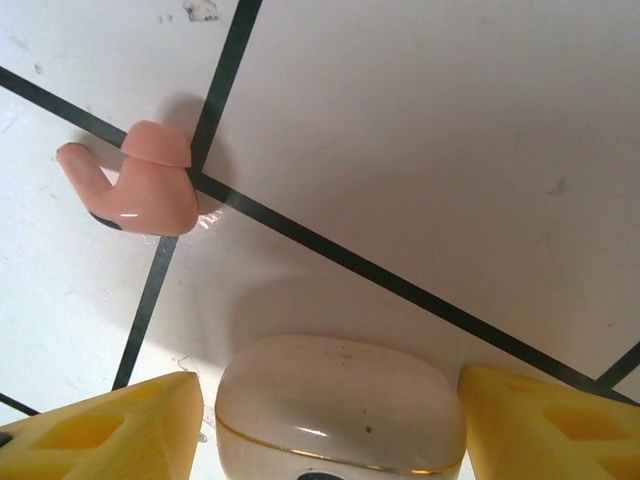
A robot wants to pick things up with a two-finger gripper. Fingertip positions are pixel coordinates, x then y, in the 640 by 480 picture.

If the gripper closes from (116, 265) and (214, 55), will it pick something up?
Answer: Yes

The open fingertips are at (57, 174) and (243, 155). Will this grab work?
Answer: No

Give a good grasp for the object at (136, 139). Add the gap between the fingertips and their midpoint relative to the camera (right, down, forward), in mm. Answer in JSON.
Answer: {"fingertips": [[100, 225], [203, 114]], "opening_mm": 37, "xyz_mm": [-35, -14, 80]}

